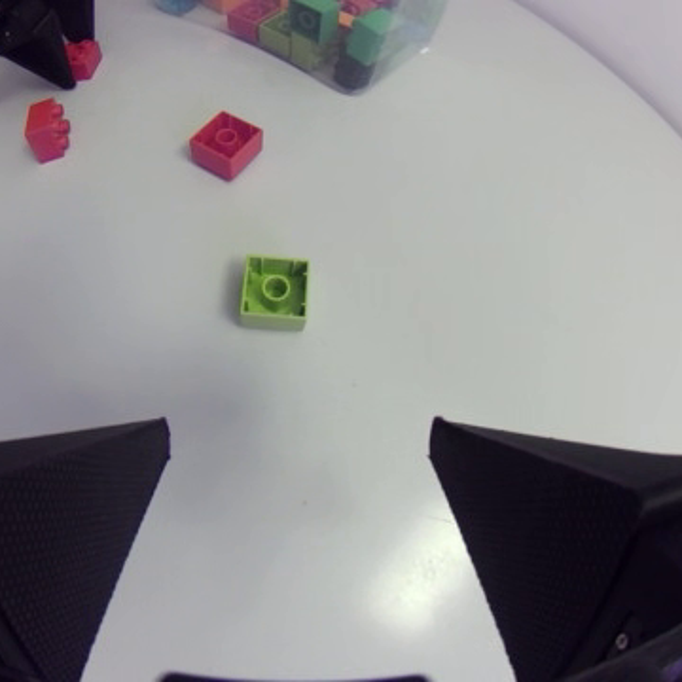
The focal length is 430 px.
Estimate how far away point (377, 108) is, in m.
0.287
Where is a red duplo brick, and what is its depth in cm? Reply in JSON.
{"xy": [46, 131], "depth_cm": 22.1}
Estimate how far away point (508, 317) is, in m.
0.240
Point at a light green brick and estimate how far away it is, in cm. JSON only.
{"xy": [277, 275], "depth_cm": 21.0}
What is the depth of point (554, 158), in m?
0.296
